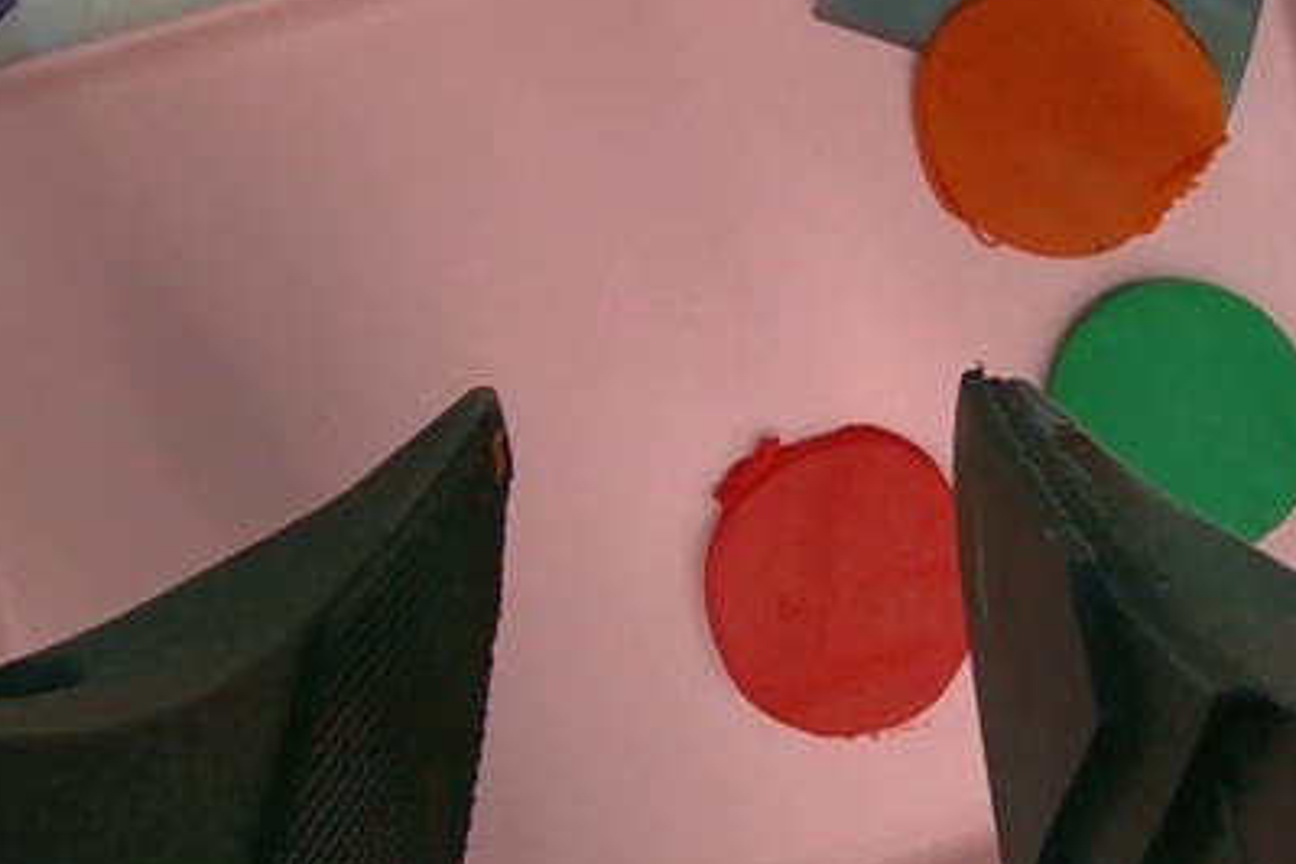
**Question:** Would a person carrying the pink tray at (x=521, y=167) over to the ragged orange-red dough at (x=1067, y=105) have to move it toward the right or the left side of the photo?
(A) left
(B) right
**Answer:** (B)

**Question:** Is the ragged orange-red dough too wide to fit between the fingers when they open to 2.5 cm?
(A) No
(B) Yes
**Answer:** (B)

